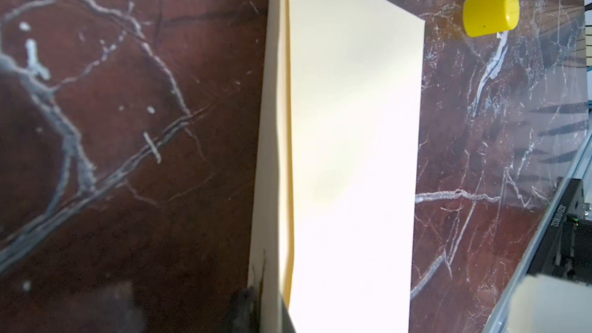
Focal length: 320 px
[request] Pick whichever of the envelope @ (334,197) and the yellow cap is closer to the fingertips.
[reply] the envelope
